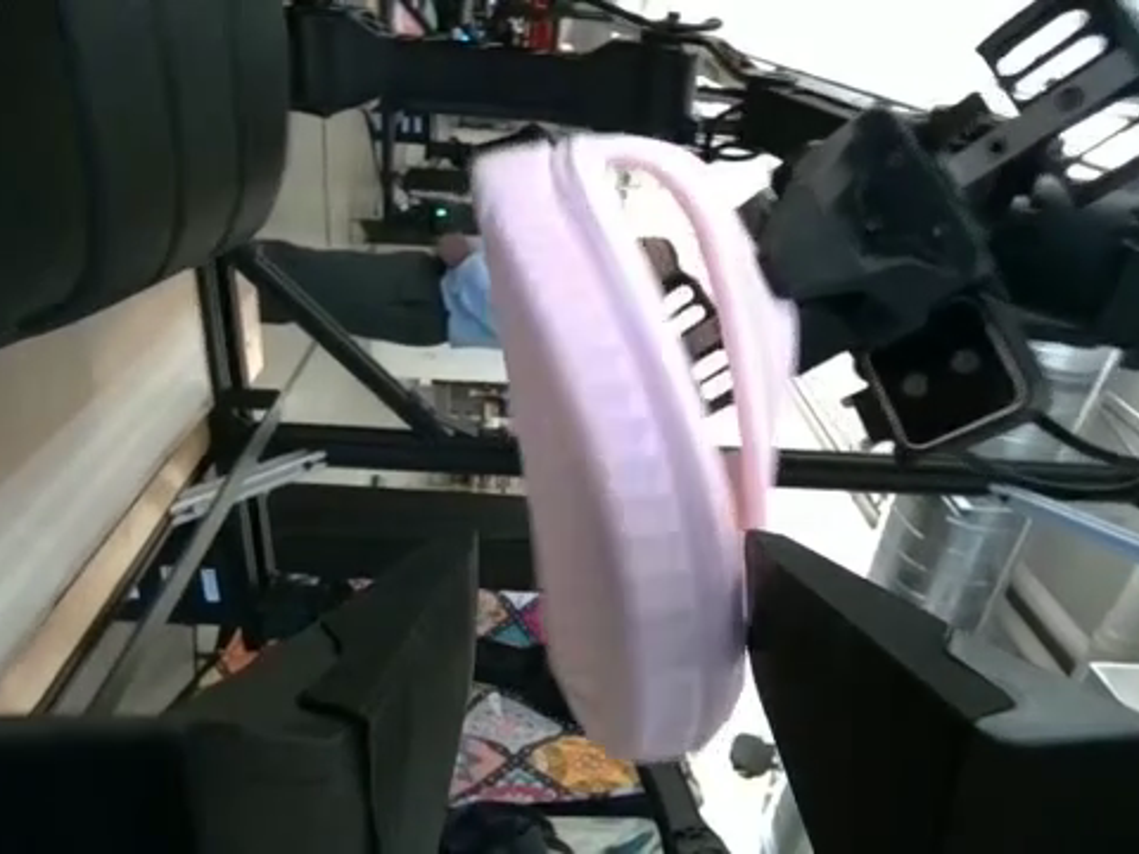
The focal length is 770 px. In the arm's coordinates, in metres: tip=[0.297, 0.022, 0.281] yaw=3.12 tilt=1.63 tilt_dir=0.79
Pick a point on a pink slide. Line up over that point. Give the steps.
Pink slide: at (646, 513)
Where the gripper would land: left of the picture
Gap right in the picture ≈ 0.015 m
Gap up in the picture ≈ -0.003 m
Picture right, in the arm's axes = (cos(yaw), sin(yaw)) = (cos(3.12), sin(3.12)) = (-1.000, 0.022)
Picture up, in the arm's axes = (-sin(yaw), cos(yaw)) = (-0.022, -1.000)
Move = gap right × picture right + gap up × picture up = 0.015 × (-1.000, 0.022) + (-0.003) × (-0.022, -1.000) = (-0.015, 0.003) m
Goal = tip + move = (0.297, 0.022) + (-0.015, 0.003) = (0.282, 0.025) m
Distance to move = √((-0.015)² + 0.003²) = 0.015 m
Lined up to begin with (within 0.02 m)? 0.015 < 0.02, so yes
